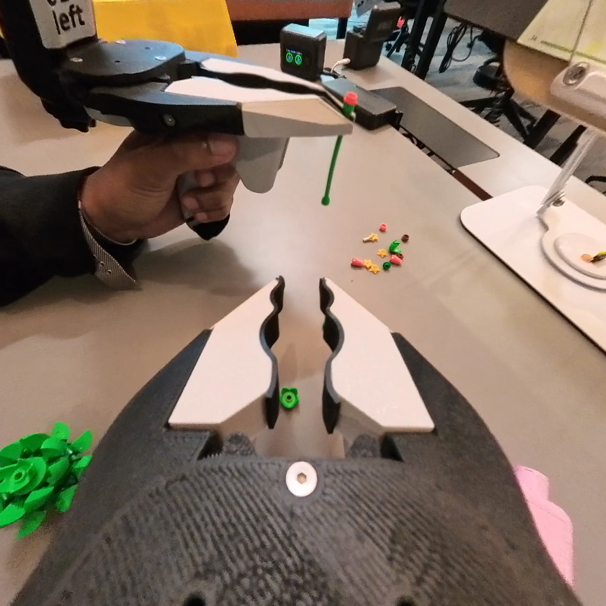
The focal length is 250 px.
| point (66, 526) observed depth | 47 millimetres |
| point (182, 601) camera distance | 37 millimetres |
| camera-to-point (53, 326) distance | 199 millimetres |
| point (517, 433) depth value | 182 millimetres |
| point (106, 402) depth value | 174 millimetres |
